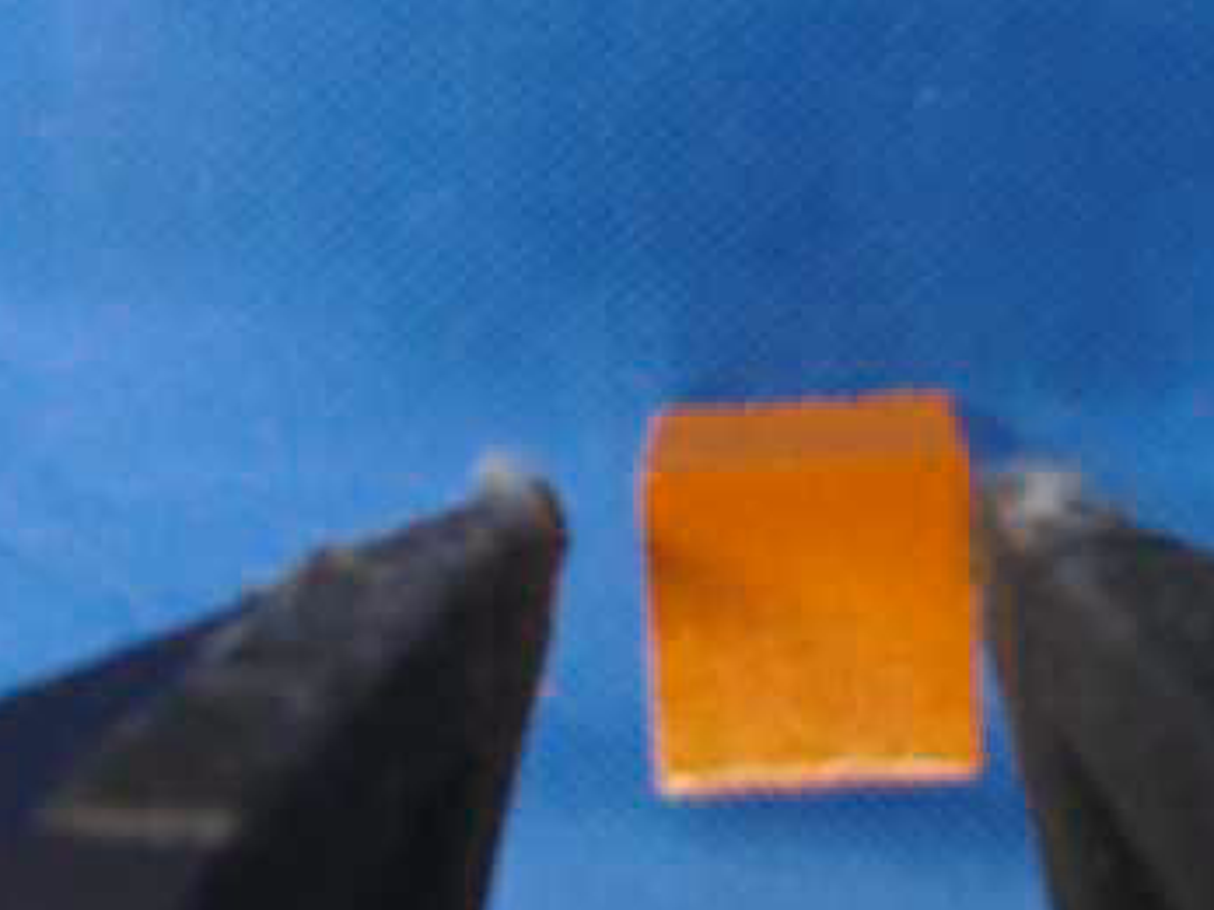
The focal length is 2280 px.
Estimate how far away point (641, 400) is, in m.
0.192
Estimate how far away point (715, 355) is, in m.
0.191
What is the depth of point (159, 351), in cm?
19.0
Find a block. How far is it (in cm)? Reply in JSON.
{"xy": [809, 593], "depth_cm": 17.2}
